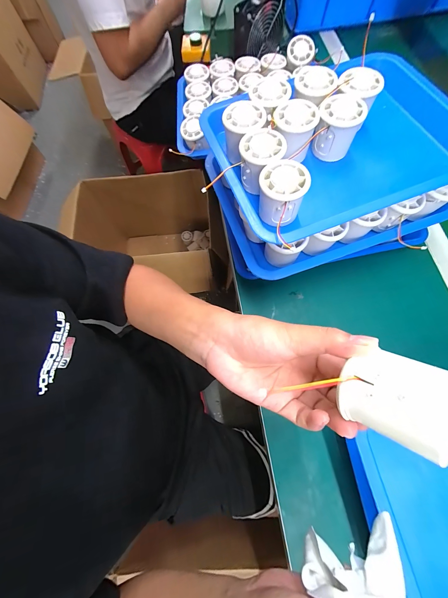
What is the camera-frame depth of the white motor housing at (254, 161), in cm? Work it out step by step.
Edges: (281, 133), (244, 189)
Real size parallel to the image plane ≈ 8.8 cm
Size in the image = √((281 - 244)² + (189 - 133)²) = 67 px
Focal length ≈ 240 px
Distance from the camera = focal length × real size / size in the image = 240 × 8.8 / 67 = 31.5 cm
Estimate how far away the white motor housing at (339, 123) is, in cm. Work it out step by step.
Edges: (352, 94), (318, 159)
Real size parallel to the image plane ≈ 10.1 cm
Size in the image = √((352 - 318)² + (159 - 94)²) = 73 px
Distance from the camera = focal length × real size / size in the image = 240 × 10.1 / 73 = 33.2 cm
